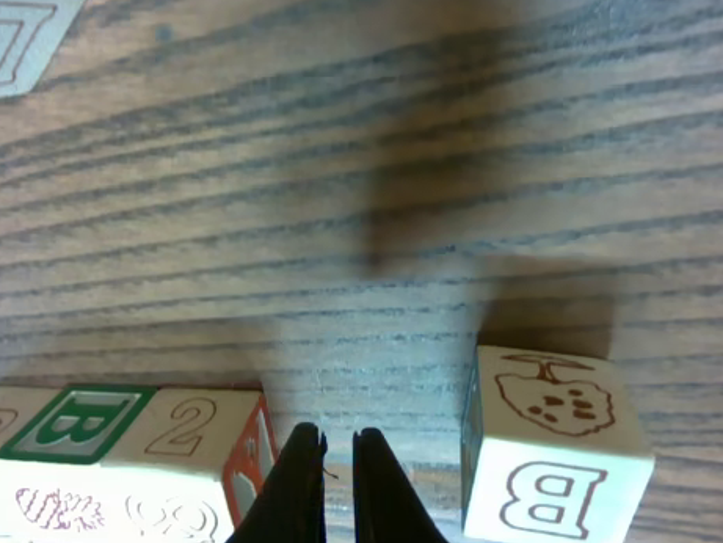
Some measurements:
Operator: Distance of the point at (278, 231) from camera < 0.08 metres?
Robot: no
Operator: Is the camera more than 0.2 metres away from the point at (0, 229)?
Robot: no
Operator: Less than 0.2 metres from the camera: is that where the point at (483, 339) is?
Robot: yes
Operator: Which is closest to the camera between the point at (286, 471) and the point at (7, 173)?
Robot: the point at (286, 471)
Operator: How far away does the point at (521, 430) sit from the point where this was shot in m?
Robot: 0.093 metres
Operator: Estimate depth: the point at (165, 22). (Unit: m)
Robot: 0.099 metres
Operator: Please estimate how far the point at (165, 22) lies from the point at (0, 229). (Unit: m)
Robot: 0.071 metres
